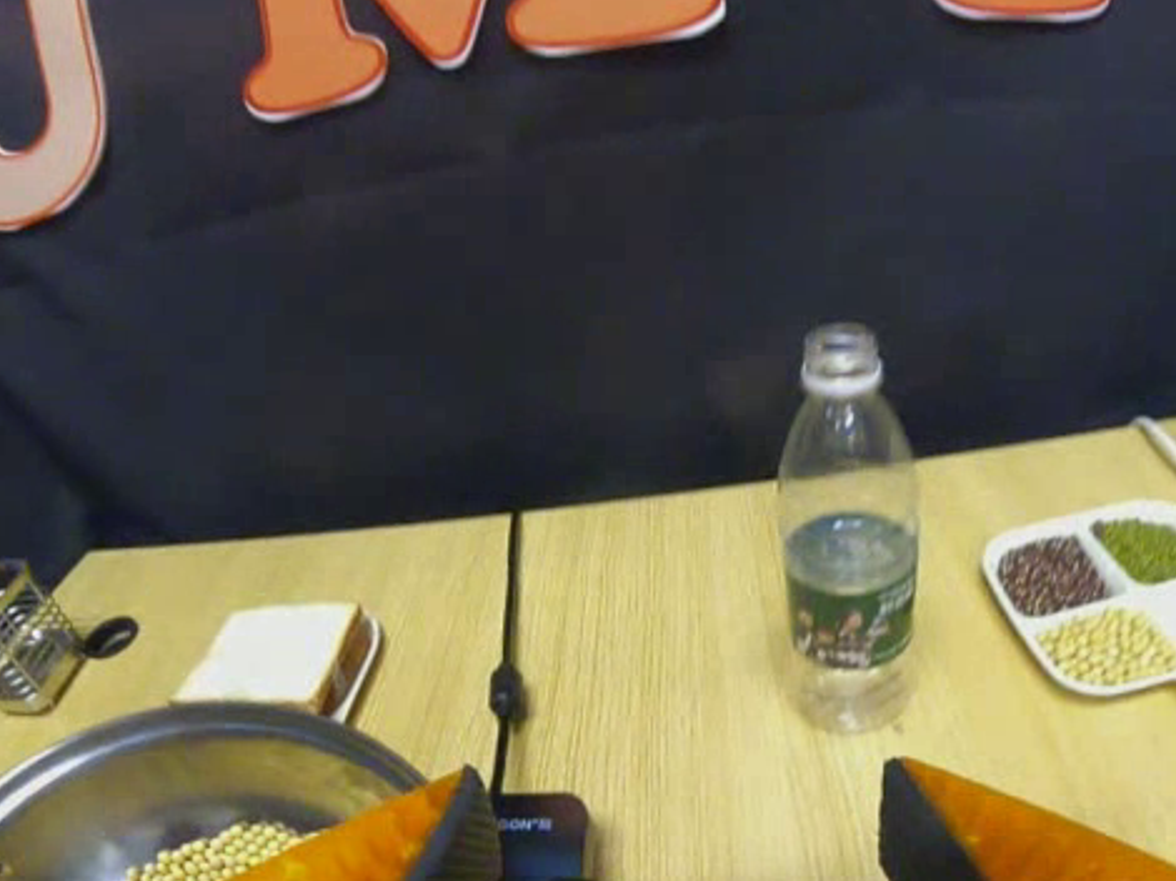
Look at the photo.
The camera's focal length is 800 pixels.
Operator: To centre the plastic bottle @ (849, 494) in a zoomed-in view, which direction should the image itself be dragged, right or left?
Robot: left
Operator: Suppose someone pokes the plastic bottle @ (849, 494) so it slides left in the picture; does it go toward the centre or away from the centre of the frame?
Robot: toward the centre
